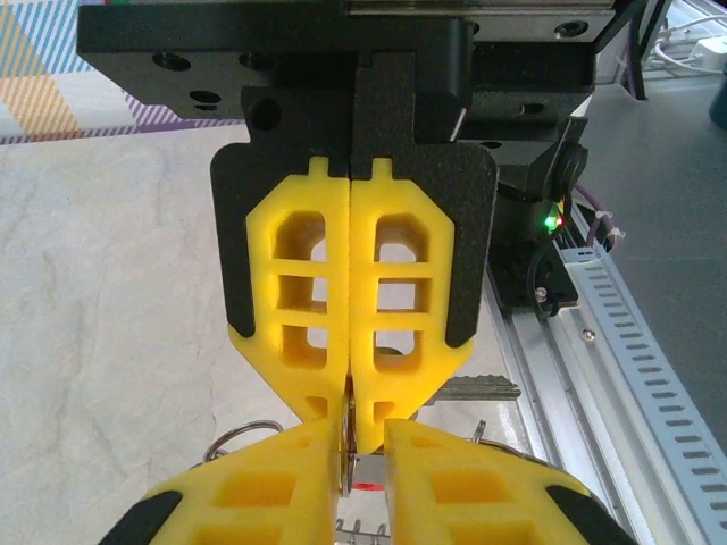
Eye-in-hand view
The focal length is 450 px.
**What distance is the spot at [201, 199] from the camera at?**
Approximately 53.2 cm.

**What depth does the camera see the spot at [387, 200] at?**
Approximately 8.0 cm.

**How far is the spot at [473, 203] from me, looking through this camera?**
About 7.9 cm.

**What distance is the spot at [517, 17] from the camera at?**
That's 7.9 cm.

